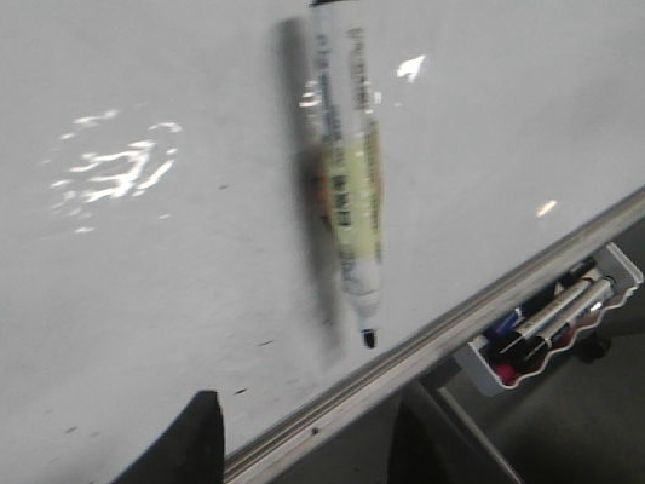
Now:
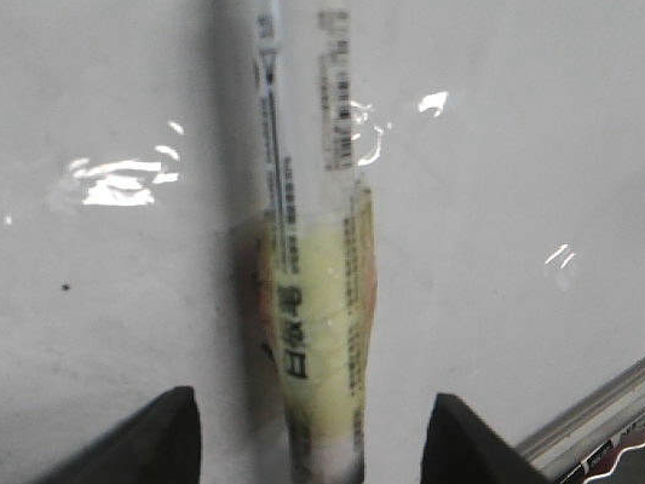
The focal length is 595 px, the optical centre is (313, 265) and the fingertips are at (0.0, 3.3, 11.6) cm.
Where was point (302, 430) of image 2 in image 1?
[348, 256]
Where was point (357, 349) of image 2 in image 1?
[376, 208]
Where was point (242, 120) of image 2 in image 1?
[303, 92]
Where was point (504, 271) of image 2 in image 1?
[461, 173]
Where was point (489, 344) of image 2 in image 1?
[454, 222]
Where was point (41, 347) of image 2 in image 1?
[212, 220]
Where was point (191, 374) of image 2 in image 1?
[283, 237]
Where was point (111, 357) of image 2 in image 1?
[243, 226]
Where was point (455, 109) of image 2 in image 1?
[423, 73]
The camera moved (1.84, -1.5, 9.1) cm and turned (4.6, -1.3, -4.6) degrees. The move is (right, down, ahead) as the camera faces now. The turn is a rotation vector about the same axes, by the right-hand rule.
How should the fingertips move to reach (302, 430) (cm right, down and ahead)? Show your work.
Same point in image 1: (348, 256)
Lens distortion: small
With the camera's turn undone = (348, 256) rotated by (-4.6, 1.3, 4.6) degrees = (360, 307)
Parallax in y = 307 - 430 = -123 px
Pixels from centre = 307 - 265 = 42 px
Depth = (focal length * move down - pixels from centre * move ahead) / parallax = (595 * (-1.5) - 42 * 9.1) / (-123) = (-892.5 - 382.2) / (-123) = -1274.7 / (-123) = 10.4 cm
Right of the camera = (x - centre x) * depth / focal length = (302 - 313) * 10.4 / 595 = -0.2 cm
Down from the camera = (y - centre y) * depth / focal length = (430 - 265) * 10.4 / 595 = 2.9 cm
From the fingertips = (right, down, depth) - fingertips = (-0.2, 2.9, 10.4) - (0.0, 3.3, 11.6) = (-0.2, -0.4, -1.2) cm
Between the fingers? yes
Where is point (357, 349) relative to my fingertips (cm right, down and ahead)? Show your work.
Same point in image 1: (376, 208)
Lens distortion: small
With the camera's turn undone = (376, 208) rotated by (-4.6, 1.3, 4.6) degrees = (392, 262)
Parallax in y = 262 - 349 = -87 px
Pixels from centre = 262 - 265 = -3 px
Depth = (focal length * move down - pixels from centre * move ahead) / parallax = (595 * (-1.5) - (-3) * 9.1) / (-87) = (-892.5 - (-27.3)) / (-87) = -865.2 / (-87) = 9.9 cm
Right of the camera = (x - centre x) * depth / focal length = (357 - 313) * 9.9 / 595 = 0.7 cm
Down from the camera = (y - centre y) * depth / focal length = (349 - 265) * 9.9 / 595 = 1.4 cm
From the fingertips = (right, down, depth) - fingertips = (0.7, 1.4, 9.9) - (0.0, 3.3, 11.6) = (0.7, -1.9, -1.7) cm
Between the fingers? no
